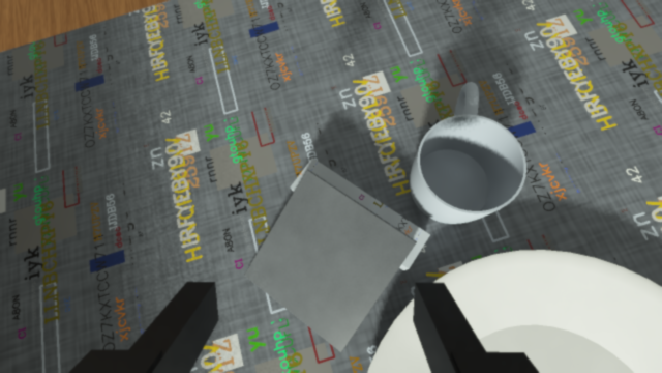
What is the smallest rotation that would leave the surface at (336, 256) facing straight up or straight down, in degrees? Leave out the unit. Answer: 20
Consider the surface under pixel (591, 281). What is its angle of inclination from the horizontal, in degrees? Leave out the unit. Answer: 24
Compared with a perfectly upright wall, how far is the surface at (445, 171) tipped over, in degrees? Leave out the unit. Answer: 90
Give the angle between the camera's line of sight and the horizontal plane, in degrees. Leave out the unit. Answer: 73
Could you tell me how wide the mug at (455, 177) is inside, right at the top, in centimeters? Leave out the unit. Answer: 7.1
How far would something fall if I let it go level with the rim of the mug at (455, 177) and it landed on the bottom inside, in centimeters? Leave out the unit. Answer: 5.5
